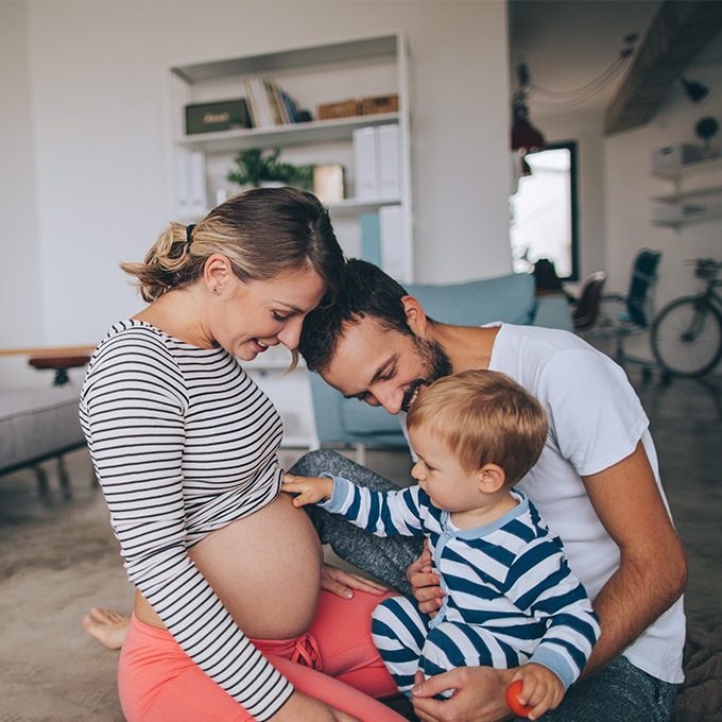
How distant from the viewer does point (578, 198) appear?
7223 millimetres

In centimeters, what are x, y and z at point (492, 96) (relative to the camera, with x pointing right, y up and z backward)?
(79, 159, -342)

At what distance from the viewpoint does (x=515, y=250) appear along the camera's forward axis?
7.61 meters

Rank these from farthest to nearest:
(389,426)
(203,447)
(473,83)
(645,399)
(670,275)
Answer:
(670,275) > (645,399) > (473,83) > (389,426) > (203,447)

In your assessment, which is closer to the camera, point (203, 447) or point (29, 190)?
point (203, 447)

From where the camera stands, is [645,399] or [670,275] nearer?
[645,399]

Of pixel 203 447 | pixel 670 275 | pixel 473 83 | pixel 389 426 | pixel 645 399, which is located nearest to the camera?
pixel 203 447

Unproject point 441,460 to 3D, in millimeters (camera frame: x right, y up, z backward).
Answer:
(128, -158, -908)

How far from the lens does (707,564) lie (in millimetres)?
1697

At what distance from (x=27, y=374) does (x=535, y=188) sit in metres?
6.39

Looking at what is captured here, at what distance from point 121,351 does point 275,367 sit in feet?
8.72

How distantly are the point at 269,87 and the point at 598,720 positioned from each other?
3367mm

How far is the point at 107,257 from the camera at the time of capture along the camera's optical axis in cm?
399

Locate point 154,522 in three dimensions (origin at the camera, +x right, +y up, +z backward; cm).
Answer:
(-26, -21, -72)

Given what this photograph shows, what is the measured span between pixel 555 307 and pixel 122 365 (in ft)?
6.27

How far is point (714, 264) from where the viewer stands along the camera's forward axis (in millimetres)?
5488

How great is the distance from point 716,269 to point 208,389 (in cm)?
599

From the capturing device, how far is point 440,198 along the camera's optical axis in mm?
3545

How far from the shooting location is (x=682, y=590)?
846 millimetres

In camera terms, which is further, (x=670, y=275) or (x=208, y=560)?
(x=670, y=275)

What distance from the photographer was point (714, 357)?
5508mm

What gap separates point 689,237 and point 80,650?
659 centimetres

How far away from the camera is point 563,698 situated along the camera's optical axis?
2.64 feet
